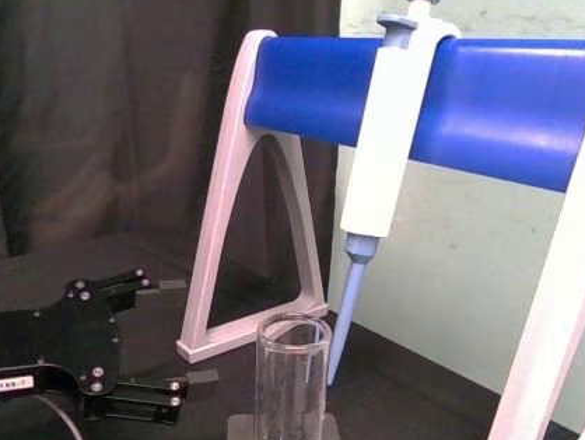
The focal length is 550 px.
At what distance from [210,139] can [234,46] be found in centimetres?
13.4

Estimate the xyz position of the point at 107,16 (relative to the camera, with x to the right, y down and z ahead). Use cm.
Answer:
(-23.3, -25.6, 68.7)

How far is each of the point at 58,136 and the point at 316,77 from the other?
1.445 ft

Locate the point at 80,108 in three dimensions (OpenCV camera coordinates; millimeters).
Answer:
(-276, -145, 703)

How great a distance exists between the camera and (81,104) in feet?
2.308

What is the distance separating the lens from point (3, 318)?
29.8 cm

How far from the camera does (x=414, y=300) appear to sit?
0.922 metres

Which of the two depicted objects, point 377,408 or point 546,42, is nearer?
point 546,42

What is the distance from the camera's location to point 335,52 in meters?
0.384

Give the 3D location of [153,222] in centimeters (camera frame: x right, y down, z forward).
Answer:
(-21.0, 0.3, 81.6)

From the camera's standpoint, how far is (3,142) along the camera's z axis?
65.0 cm

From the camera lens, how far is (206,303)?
0.501m

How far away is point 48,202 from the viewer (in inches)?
28.11

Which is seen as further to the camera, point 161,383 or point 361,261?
point 361,261

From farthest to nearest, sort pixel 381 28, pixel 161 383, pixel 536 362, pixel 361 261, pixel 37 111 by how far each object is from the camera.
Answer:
pixel 381 28
pixel 37 111
pixel 361 261
pixel 161 383
pixel 536 362

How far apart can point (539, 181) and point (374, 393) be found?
0.252 metres

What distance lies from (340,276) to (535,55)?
0.735m

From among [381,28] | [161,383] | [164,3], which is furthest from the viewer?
[381,28]

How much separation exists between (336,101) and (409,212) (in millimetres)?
529

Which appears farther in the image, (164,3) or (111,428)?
(164,3)

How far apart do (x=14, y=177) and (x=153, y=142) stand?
195mm

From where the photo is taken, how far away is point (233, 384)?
46.4 cm

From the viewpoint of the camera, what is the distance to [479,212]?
0.794 m
